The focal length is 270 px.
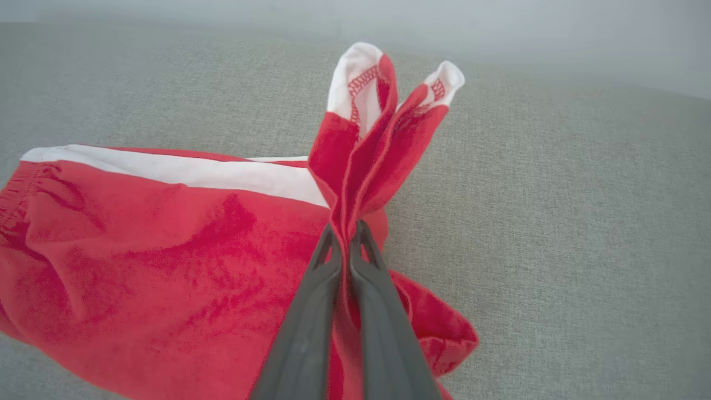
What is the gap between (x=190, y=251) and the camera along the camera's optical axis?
17.3 cm

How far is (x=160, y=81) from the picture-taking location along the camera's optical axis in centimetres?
23.7

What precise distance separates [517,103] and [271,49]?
0.22 m

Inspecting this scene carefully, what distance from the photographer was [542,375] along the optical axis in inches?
6.30

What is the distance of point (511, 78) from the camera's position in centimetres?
23.0

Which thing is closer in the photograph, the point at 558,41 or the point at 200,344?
the point at 200,344

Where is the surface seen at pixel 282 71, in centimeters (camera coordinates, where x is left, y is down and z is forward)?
(6.4, -13.1, 23.7)

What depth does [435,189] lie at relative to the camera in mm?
195

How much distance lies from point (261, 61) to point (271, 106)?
5.5cm

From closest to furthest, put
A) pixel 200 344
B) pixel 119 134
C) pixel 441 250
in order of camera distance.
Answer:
pixel 200 344 → pixel 441 250 → pixel 119 134

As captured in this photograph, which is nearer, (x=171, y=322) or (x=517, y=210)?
(x=171, y=322)

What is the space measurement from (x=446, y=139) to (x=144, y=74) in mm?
273

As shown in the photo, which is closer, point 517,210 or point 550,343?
point 550,343

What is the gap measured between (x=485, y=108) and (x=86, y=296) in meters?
0.31

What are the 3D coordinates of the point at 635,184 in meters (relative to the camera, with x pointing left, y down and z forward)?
(-0.209, -0.027, 0.193)

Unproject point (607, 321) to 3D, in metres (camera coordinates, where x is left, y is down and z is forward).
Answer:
(-0.161, 0.064, 0.166)

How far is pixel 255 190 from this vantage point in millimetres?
186

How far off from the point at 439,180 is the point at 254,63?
0.634 ft

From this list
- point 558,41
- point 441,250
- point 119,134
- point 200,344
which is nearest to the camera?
point 200,344

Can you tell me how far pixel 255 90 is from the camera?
230mm

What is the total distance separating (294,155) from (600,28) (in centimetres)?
40.6

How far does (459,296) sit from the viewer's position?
17.4 cm

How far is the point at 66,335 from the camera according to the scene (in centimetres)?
15.2
